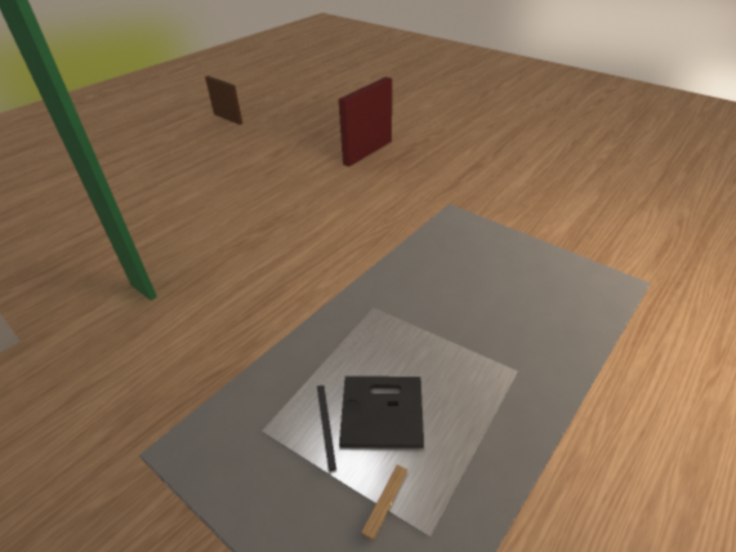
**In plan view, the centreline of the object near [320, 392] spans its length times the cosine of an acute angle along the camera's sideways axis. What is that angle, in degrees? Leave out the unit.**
79

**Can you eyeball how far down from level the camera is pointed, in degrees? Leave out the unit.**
41

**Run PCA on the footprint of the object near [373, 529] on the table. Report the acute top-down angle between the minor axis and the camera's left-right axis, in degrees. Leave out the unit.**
29

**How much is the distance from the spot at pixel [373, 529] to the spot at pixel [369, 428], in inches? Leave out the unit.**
7

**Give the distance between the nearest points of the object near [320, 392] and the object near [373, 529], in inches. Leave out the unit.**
4

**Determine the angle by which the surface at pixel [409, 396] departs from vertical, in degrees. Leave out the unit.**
90

